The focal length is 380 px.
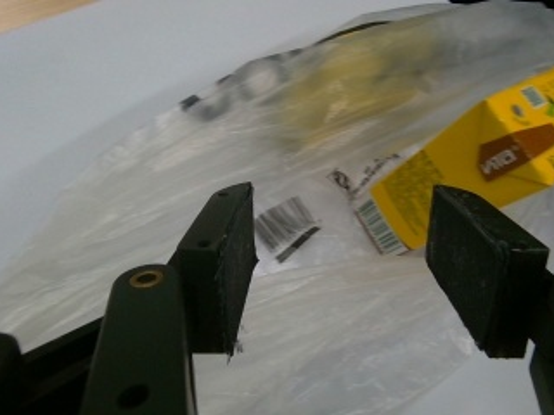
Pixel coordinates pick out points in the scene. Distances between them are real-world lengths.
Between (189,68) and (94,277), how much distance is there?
133mm

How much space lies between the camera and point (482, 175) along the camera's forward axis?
14.3 centimetres

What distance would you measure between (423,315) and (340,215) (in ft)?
0.25

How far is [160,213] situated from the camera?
7.64 inches

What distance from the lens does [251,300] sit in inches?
7.45

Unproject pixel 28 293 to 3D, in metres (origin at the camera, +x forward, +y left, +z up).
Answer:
(0.168, 0.106, -0.037)

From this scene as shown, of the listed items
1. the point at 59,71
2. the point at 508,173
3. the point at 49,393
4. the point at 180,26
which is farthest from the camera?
the point at 180,26

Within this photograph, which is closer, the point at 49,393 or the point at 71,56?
the point at 49,393

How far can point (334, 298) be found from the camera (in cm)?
20.1

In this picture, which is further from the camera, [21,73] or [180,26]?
[180,26]

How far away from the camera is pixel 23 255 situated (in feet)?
0.57

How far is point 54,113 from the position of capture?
0.20 m

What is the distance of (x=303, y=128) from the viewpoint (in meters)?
0.23

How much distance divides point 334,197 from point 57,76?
0.16 metres

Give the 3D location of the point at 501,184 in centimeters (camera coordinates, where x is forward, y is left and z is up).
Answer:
(13.9, -8.7, 0.9)

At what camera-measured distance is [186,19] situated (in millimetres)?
246

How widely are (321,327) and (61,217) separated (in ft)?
0.45
